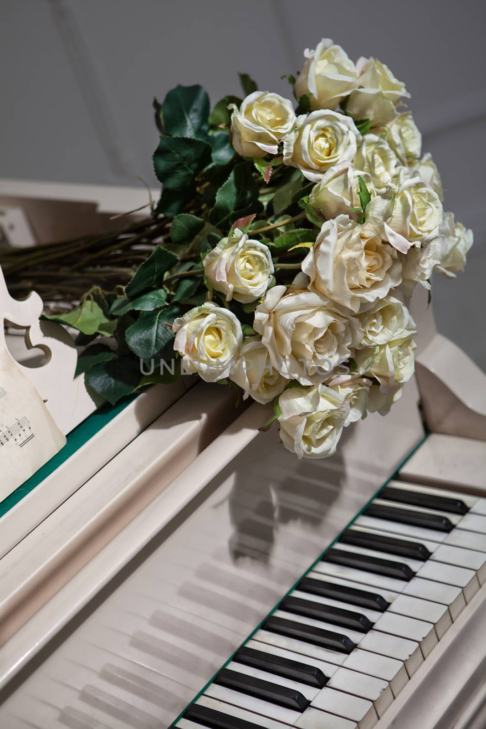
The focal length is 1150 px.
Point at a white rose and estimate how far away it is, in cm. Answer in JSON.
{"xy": [304, 334], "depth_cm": 86.9}
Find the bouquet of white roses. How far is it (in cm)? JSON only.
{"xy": [285, 248], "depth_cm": 93.5}
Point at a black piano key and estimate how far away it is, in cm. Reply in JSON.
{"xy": [262, 690], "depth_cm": 96.5}
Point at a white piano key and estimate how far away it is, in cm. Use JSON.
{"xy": [342, 659], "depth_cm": 97.8}
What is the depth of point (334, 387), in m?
0.92
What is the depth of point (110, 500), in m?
0.90
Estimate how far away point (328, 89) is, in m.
0.98
